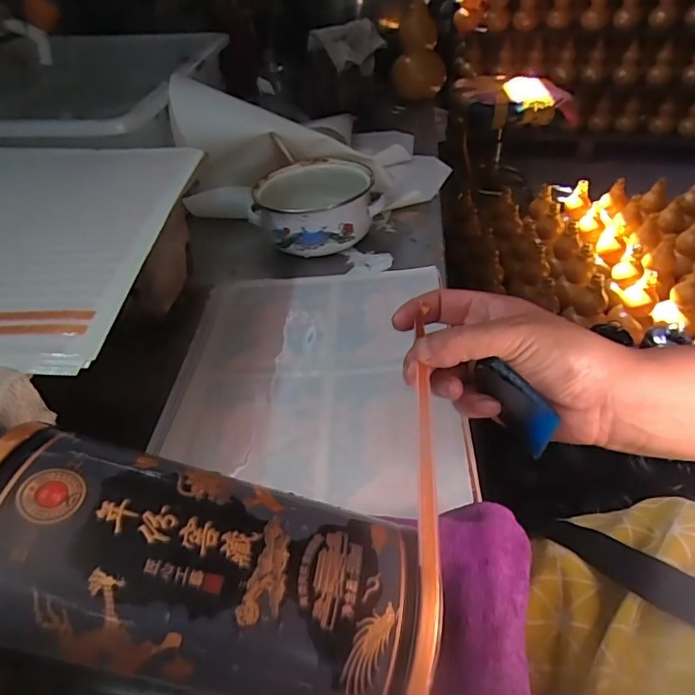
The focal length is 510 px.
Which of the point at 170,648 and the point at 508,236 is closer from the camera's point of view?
the point at 170,648

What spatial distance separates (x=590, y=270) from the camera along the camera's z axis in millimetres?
1173

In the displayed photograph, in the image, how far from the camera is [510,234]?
4.473 ft

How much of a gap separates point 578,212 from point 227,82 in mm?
990

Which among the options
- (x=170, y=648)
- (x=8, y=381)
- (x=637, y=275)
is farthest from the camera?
(x=637, y=275)

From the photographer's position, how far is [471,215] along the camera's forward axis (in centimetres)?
134.2

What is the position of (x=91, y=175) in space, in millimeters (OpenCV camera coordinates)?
(-252, -170, 500)

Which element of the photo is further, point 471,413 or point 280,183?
point 280,183

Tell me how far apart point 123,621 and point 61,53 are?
0.981 meters

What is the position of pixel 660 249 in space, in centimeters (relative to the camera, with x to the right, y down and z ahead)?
(72.6, -22.7, 117.6)

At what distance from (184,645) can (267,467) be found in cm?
18.6

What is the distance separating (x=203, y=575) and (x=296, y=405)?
234 millimetres

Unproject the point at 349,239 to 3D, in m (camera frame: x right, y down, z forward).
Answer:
(0.002, -0.118, 0.558)

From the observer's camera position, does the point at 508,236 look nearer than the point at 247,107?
No

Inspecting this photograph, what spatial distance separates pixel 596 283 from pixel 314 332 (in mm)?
846

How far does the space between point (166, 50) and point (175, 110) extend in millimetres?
357

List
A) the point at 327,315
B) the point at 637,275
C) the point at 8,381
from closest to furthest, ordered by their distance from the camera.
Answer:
the point at 8,381 → the point at 327,315 → the point at 637,275

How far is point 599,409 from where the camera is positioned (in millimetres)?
272

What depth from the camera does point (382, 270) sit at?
53.5cm

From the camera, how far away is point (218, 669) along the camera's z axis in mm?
160

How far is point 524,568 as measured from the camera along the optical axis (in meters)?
0.251

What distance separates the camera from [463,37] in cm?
196.7

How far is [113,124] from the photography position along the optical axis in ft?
1.657
